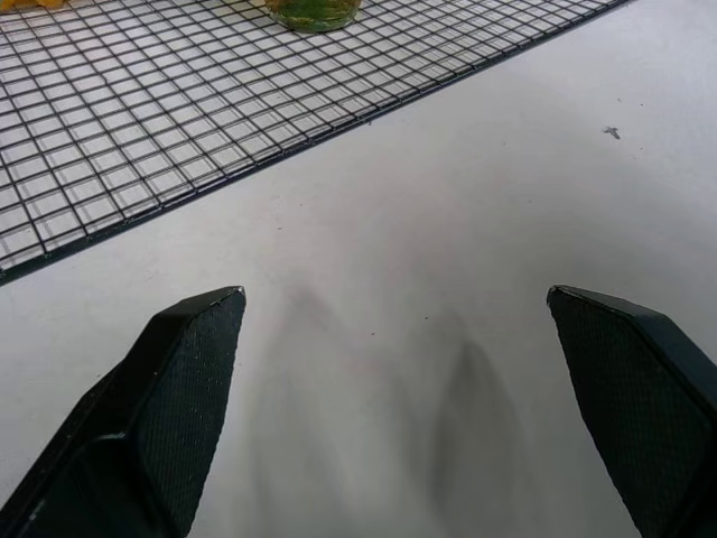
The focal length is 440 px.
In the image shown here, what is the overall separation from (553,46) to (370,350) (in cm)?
21.0

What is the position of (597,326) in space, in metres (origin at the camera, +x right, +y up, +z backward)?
(0.045, -0.010, -0.083)

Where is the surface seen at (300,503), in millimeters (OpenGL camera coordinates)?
(-13, -51, -96)

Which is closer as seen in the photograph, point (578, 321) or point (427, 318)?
point (578, 321)

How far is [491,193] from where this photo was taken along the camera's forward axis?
0.159 m

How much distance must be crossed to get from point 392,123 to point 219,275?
3.87 inches

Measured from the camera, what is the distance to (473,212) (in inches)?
6.01

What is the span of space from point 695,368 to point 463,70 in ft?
0.619

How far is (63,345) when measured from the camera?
0.114 m

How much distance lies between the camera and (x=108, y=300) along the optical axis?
0.405ft

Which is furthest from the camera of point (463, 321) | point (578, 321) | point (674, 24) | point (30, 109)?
point (674, 24)

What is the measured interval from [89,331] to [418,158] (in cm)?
12.3

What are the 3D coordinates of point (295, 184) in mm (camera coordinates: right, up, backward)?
(-22, 31, -157)

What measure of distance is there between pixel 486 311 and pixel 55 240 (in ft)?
0.440

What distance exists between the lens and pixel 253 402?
109mm

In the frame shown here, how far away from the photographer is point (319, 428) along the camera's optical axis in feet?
0.347

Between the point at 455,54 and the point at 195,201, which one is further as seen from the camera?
the point at 455,54

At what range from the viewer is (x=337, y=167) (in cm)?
16.4

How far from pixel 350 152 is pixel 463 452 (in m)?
0.114

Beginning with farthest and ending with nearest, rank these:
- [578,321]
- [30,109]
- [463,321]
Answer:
[30,109]
[463,321]
[578,321]

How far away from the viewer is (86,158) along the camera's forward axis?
161 millimetres

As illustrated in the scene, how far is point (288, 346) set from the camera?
0.118m

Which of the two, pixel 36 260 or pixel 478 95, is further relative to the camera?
pixel 478 95
